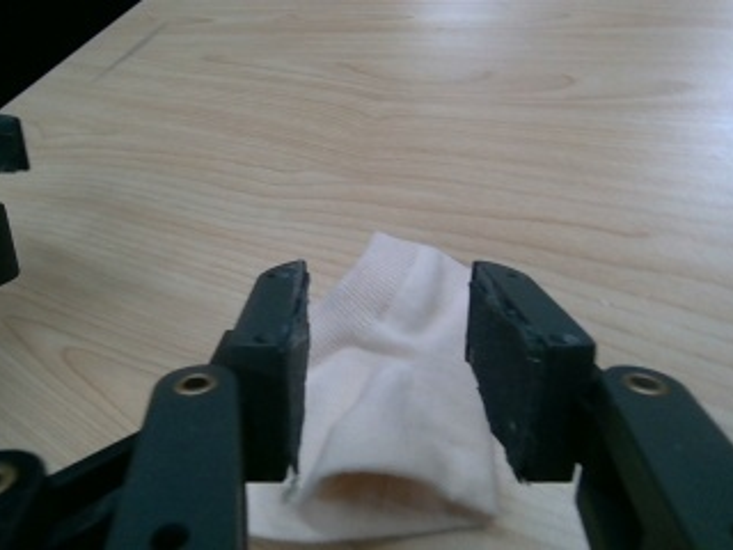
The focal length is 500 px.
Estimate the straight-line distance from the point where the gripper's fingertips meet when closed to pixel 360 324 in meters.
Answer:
0.065

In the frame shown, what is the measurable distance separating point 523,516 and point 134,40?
456 mm

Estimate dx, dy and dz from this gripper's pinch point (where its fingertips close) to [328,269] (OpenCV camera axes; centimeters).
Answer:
(-2.1, -1.1, 9.6)

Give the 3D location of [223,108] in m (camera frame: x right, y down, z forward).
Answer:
(-0.091, -0.105, 0.311)

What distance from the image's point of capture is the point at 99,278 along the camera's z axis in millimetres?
237

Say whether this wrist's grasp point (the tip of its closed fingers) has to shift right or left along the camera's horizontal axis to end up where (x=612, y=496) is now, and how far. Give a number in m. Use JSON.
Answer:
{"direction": "right", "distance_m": 0.028}

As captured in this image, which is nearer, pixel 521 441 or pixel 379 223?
pixel 521 441

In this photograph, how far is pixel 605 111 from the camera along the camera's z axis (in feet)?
0.757

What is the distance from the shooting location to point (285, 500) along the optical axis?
15.0 cm

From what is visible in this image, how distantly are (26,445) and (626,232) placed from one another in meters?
0.243

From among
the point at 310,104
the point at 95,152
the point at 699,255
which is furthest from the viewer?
the point at 95,152

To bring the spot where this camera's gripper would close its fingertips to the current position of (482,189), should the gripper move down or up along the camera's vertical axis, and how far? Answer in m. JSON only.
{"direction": "up", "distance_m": 0.046}

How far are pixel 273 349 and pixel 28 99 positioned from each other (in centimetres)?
43.8

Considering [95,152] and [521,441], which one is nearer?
[521,441]

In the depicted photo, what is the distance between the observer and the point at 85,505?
0.200ft

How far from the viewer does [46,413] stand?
19.4 centimetres

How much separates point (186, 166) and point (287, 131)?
0.061m

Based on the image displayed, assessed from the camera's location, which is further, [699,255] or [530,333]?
[699,255]

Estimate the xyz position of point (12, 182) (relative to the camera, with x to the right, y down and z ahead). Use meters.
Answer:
(-0.232, -0.061, 0.315)

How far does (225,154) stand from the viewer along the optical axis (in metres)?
0.278

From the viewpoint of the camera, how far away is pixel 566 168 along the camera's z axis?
21.4 cm

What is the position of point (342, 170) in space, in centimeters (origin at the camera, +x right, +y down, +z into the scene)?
(-1.2, -5.2, 24.6)

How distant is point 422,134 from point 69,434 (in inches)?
8.04

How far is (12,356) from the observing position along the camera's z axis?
0.715 feet

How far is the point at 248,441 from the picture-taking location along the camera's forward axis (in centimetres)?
7.4

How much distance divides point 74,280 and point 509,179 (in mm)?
213

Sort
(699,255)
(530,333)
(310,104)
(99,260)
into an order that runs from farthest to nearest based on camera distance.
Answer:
(310,104)
(99,260)
(699,255)
(530,333)
